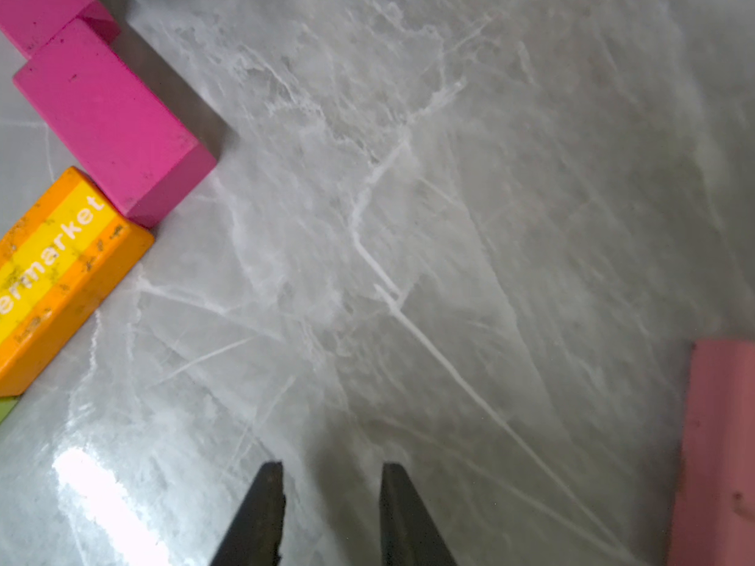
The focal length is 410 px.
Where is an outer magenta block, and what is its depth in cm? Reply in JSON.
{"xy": [146, 160], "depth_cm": 11.7}
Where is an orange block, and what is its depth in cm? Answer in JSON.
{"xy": [36, 288], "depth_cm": 11.3}
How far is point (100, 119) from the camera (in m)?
0.121
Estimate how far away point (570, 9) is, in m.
0.131
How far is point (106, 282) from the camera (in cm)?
12.0
